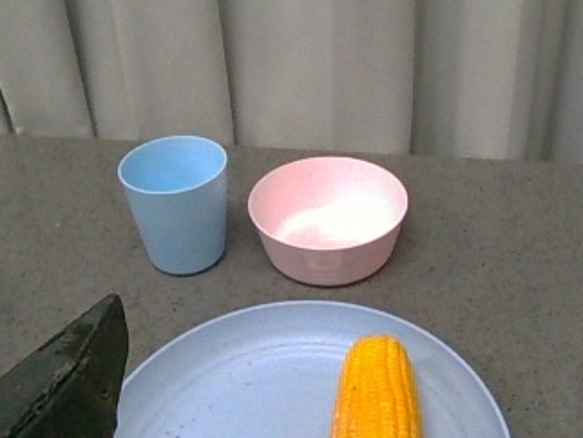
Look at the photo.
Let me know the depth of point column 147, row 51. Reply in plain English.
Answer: From the viewpoint of this photo, point column 147, row 51 is 652 millimetres away.
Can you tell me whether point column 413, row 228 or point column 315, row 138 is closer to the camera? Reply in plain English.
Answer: Of the two, point column 413, row 228 and point column 315, row 138, the one nearest the camera is point column 413, row 228.
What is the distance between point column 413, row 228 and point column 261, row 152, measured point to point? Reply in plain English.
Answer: The direct distance between point column 413, row 228 and point column 261, row 152 works out to 184 millimetres.
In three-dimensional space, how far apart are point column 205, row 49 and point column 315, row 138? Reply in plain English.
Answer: The straight-line distance between point column 205, row 49 and point column 315, row 138 is 133 millimetres.
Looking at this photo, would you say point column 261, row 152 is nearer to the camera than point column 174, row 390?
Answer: No.
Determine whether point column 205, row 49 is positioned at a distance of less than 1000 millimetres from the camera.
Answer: Yes.
